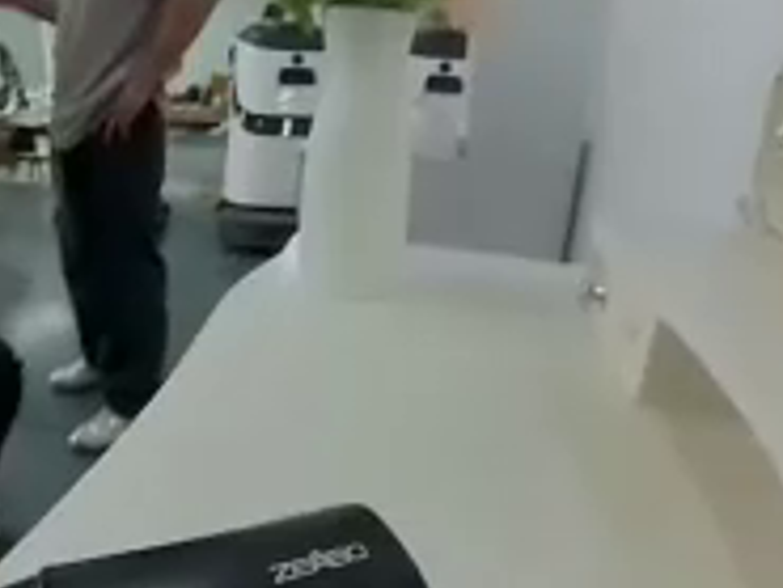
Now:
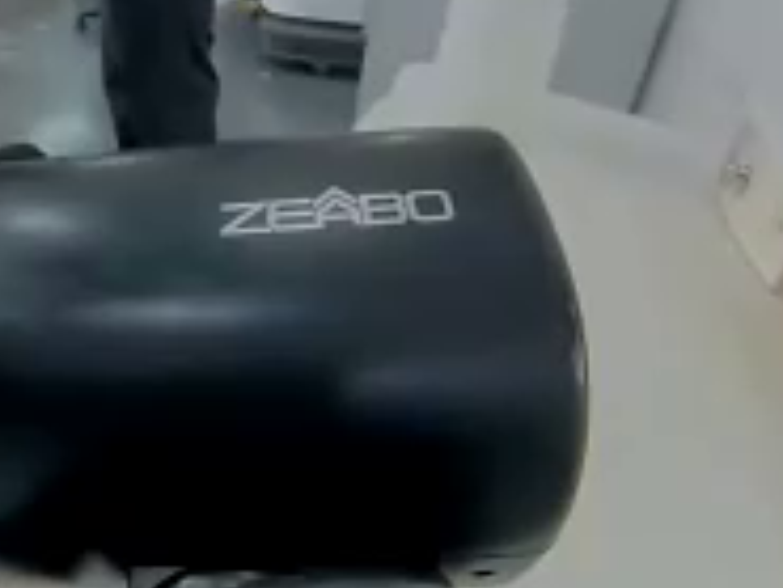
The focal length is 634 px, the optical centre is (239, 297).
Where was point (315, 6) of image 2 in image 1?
[268, 194]
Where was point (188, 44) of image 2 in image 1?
[137, 235]
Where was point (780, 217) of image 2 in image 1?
[631, 331]
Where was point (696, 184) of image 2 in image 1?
[567, 310]
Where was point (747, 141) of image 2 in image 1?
[597, 262]
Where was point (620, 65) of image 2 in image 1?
[537, 223]
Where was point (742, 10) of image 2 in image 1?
[636, 147]
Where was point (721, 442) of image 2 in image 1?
[547, 557]
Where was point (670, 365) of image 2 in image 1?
[501, 487]
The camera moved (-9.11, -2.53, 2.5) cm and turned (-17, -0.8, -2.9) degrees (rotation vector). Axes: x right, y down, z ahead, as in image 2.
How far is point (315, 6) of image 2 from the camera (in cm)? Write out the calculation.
Match in image 1: (268, 194)
Lens distortion: too large to triangulate
Depth ≈ 255.4 cm
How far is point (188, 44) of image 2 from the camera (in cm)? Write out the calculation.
Match in image 1: (137, 235)
Lens distortion: too large to triangulate
Depth ≈ 129.0 cm
